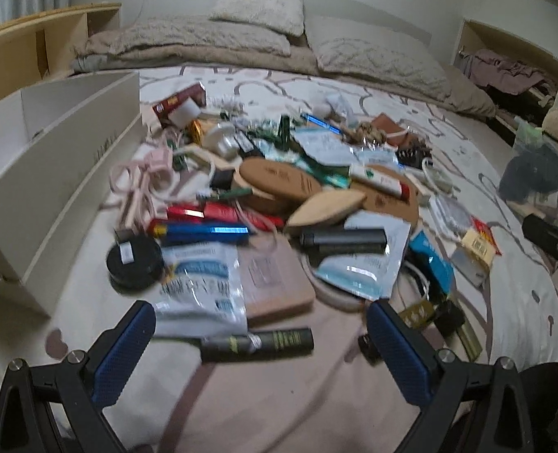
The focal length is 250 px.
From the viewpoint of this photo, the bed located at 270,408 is 131 millimeters away.
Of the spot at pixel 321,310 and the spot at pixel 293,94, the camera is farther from the spot at pixel 293,94.
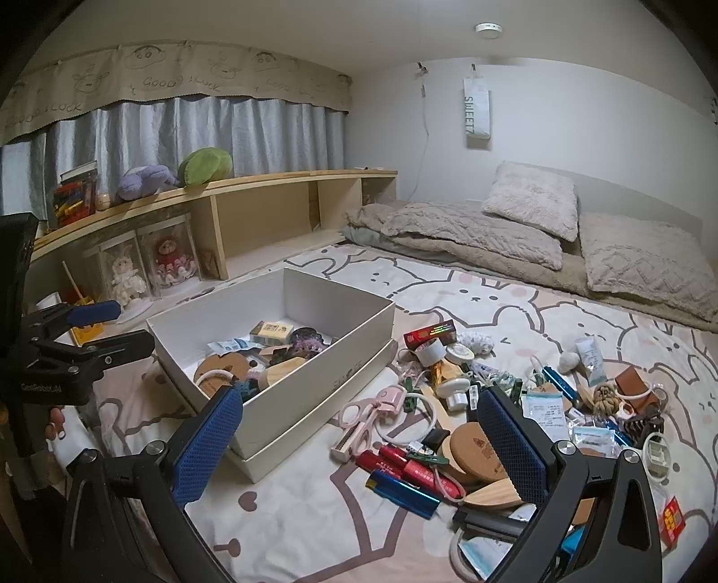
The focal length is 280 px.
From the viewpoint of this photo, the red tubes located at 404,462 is 276 millimeters away.
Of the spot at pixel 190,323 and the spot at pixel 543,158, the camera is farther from the spot at pixel 543,158.
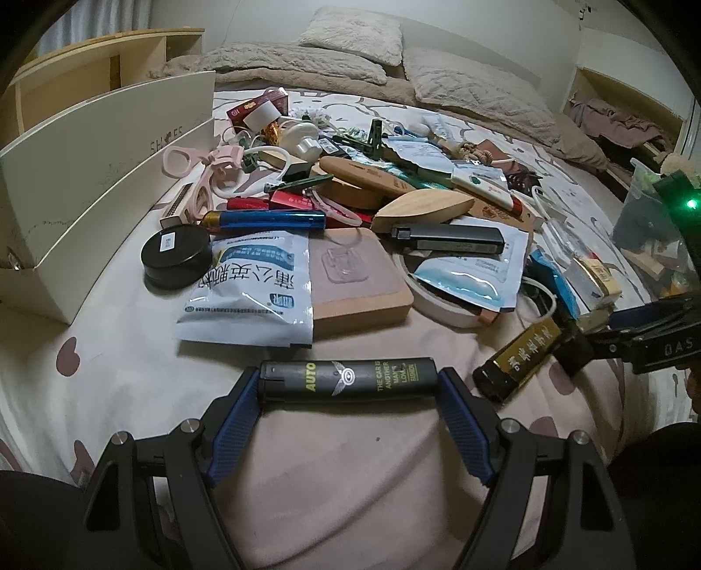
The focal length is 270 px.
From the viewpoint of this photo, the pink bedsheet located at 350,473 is 92 millimeters away.
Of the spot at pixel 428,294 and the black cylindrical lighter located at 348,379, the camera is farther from the spot at pixel 428,294.
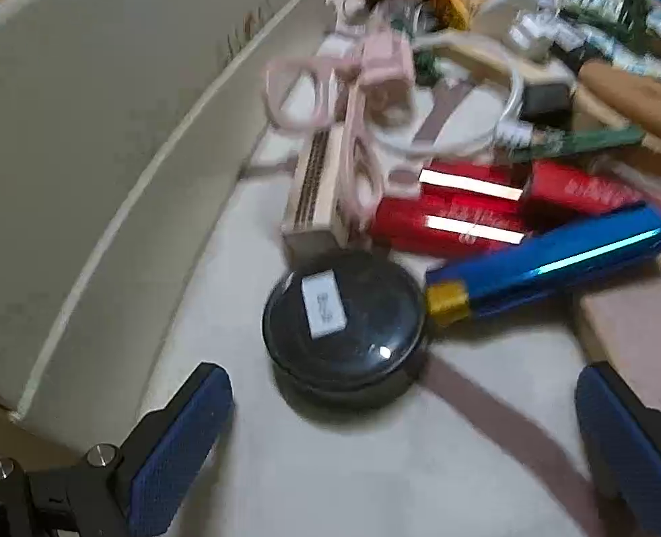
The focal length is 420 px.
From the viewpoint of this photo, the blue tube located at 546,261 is 109 millimeters away.
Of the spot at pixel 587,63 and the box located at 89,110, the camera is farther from the spot at pixel 587,63.
